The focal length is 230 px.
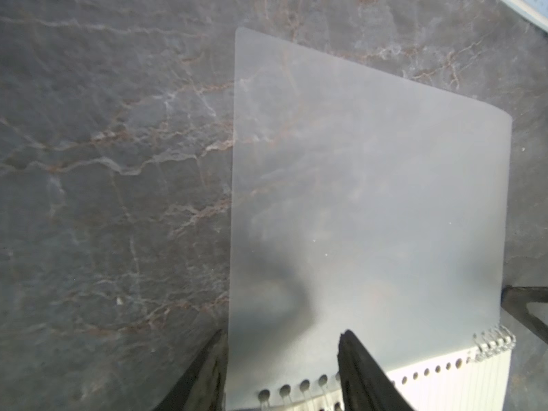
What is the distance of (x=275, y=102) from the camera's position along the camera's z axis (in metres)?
0.102

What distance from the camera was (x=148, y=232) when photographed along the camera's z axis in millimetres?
87

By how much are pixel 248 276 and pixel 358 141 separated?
8.3cm

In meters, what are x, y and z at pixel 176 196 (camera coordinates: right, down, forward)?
(-0.037, -0.003, 0.090)

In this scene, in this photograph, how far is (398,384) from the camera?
13.1 cm

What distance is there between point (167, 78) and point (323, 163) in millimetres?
72

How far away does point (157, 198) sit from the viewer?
88mm

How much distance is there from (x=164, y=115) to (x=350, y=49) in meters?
0.093

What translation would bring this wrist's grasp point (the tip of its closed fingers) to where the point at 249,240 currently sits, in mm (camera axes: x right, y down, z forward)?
(-15, -37, 5)

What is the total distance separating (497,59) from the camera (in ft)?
0.518

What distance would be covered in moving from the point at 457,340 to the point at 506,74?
183 mm

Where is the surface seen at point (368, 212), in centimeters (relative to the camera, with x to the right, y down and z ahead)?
(5.1, 0.3, 12.1)

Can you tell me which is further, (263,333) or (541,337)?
(541,337)

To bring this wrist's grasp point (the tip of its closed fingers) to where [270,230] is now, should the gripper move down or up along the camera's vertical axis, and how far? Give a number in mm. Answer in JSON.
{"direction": "up", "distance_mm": 41}

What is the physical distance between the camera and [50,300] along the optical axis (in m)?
0.078

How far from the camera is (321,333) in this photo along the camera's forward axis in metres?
0.113

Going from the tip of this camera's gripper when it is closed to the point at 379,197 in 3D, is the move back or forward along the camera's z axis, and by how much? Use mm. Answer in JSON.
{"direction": "forward", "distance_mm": 28}

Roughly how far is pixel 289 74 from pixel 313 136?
0.089 feet

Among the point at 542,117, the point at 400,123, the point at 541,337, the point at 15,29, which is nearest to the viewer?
the point at 15,29

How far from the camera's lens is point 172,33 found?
88 millimetres

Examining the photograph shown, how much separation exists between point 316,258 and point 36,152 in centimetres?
10.9

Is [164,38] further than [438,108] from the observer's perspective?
No

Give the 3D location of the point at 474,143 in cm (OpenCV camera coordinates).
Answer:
(13.8, -4.0, 15.1)

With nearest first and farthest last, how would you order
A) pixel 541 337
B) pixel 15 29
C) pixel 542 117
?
pixel 15 29, pixel 541 337, pixel 542 117

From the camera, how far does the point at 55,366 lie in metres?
0.079

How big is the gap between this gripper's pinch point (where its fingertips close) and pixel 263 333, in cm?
1.3

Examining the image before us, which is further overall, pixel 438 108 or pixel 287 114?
pixel 438 108
